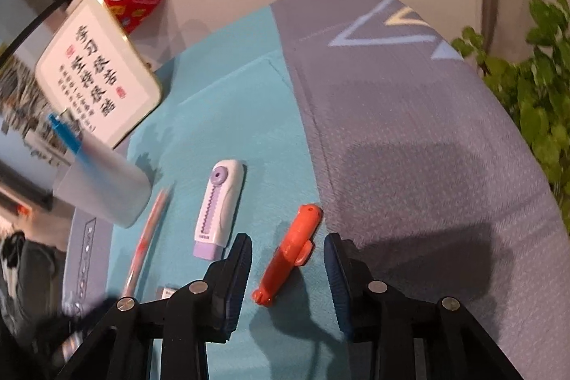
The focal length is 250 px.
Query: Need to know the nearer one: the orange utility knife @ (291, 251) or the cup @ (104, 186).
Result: the orange utility knife
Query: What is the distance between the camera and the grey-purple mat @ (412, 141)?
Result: roughly 14.8 cm
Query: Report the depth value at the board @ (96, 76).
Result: roughly 28.0 cm
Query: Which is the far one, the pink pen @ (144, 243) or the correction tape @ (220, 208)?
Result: the pink pen
